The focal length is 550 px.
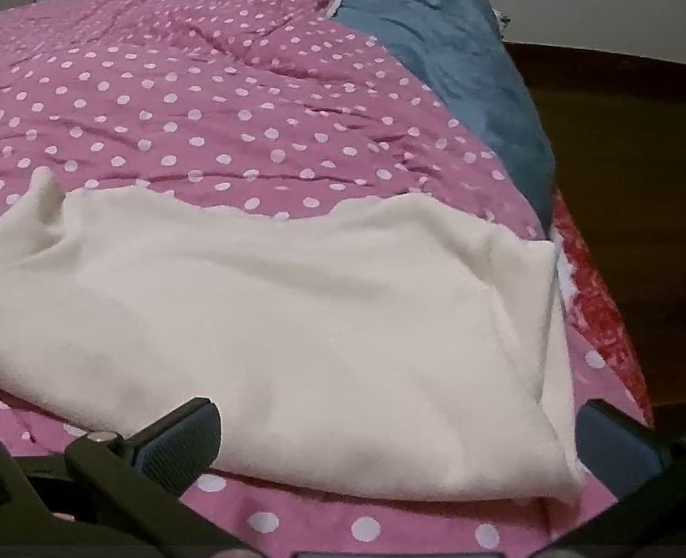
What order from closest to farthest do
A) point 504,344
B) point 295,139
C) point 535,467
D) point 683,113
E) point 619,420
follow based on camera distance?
point 619,420 < point 535,467 < point 504,344 < point 295,139 < point 683,113

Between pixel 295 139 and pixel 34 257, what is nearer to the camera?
pixel 34 257

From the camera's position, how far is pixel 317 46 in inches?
22.15

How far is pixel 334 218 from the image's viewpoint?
0.894 feet

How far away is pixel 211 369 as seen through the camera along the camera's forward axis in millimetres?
201

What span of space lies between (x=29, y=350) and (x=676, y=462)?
20.4 centimetres

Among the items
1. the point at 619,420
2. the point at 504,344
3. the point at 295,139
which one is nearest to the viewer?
the point at 619,420

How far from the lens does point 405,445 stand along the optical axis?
18.5cm

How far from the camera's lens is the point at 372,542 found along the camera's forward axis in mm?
178

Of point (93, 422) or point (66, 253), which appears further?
point (66, 253)

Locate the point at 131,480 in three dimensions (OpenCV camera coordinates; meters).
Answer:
(-0.034, 0.031, 0.078)

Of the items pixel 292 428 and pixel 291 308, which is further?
pixel 291 308

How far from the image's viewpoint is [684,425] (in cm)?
87.4

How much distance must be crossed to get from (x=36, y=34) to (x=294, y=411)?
3.109 feet

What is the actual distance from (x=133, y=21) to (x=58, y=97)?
1.564 ft

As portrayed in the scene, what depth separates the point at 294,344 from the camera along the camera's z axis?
218 millimetres

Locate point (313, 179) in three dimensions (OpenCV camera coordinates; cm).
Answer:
(-2.0, -6.5, 36.0)

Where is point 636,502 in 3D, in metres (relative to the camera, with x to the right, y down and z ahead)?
(0.041, 0.032, 0.066)

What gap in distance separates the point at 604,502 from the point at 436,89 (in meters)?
0.545

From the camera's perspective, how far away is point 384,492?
184 mm

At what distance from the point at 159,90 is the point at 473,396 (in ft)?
1.079

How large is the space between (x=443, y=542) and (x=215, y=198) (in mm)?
243

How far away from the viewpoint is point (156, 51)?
16.99 inches
